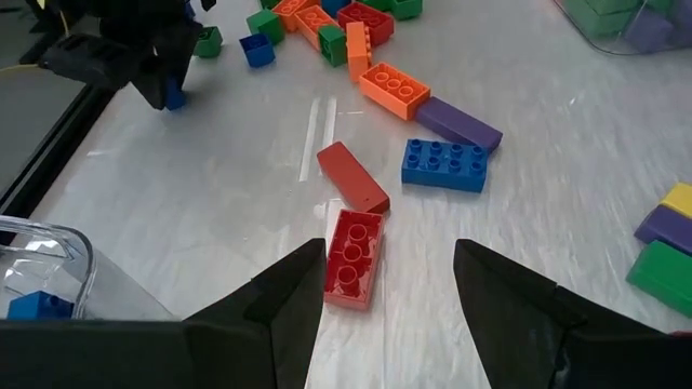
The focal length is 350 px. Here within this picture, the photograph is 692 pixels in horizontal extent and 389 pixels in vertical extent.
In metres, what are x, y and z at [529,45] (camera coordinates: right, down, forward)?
(0.194, -0.164, 0.373)

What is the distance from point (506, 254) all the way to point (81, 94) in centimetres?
46.4

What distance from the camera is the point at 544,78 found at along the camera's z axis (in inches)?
13.46

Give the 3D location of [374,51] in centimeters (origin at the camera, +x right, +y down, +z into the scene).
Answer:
(2.9, -16.9, 40.0)

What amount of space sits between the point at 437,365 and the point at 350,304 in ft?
0.209

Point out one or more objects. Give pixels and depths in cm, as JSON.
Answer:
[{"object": "red studded brick", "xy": [354, 259], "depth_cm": 24.6}]

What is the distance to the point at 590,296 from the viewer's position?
22.2 centimetres

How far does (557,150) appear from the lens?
291 millimetres

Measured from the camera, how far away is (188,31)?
34.0 cm

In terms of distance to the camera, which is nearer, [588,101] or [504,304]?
[504,304]

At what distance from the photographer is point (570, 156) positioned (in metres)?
0.286

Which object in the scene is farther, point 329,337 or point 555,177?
point 555,177

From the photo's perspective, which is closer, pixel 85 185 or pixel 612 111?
pixel 612 111

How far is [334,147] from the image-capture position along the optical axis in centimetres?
30.3

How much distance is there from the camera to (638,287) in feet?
0.727

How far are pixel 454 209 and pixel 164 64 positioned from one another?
0.300 meters

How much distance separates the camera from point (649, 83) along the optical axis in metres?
0.321

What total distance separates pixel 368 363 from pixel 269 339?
17.6 centimetres
